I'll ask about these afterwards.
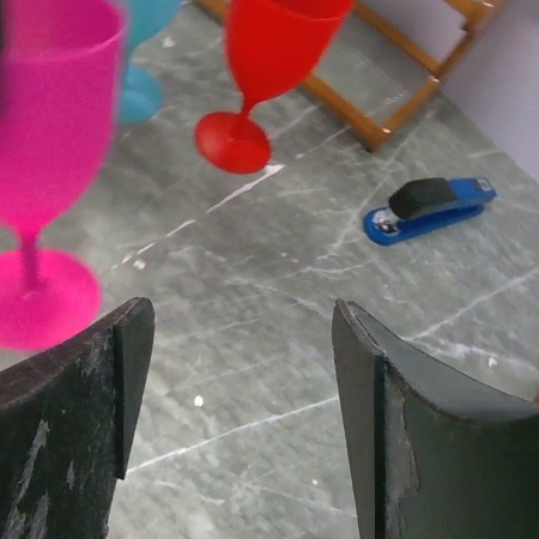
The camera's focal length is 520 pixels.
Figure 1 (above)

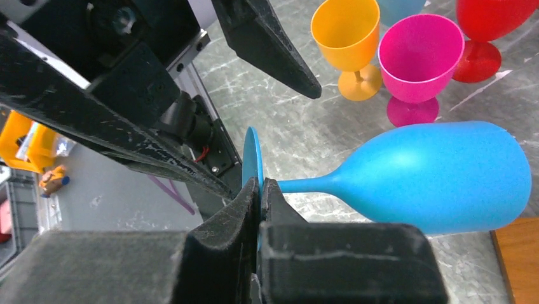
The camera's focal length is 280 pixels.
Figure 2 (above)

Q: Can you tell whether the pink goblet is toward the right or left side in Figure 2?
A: Right
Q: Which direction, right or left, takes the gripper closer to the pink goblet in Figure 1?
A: Left
